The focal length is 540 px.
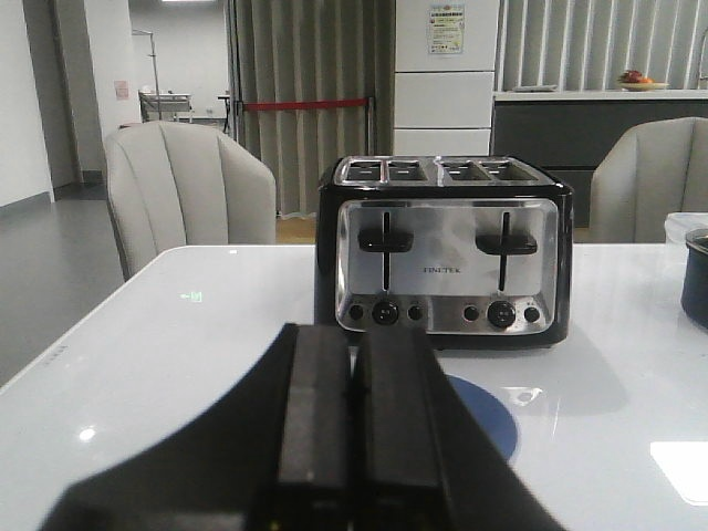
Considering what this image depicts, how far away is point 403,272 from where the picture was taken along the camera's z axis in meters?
0.54

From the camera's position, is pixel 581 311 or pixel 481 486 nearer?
pixel 481 486

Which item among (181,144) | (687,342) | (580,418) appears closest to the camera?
(580,418)

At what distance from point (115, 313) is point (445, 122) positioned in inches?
115.78

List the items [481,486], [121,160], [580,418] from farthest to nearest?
[121,160]
[580,418]
[481,486]

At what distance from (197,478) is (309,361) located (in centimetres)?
3.9

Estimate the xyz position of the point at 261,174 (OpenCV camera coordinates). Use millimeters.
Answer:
(-283, -202, 1648)

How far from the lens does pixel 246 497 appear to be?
0.06 metres

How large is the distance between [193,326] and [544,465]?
1.334ft

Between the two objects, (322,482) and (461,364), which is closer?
(322,482)

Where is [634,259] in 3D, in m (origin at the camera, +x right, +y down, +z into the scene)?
(0.437, 0.029, 0.855)

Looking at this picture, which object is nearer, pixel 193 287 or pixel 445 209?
pixel 445 209

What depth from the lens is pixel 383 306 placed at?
54.7 cm

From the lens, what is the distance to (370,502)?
0.07 meters

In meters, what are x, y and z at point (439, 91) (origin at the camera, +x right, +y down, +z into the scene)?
(0.517, -0.912, 3.315)

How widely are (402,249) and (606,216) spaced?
1.32 metres

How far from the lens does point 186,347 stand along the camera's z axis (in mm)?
585

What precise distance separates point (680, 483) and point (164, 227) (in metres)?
1.43

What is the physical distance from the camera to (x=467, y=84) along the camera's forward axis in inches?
129.32

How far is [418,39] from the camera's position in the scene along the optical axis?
3238 millimetres

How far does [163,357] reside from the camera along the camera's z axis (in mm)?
564

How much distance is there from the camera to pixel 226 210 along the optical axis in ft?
5.50

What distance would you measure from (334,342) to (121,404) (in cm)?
44.2
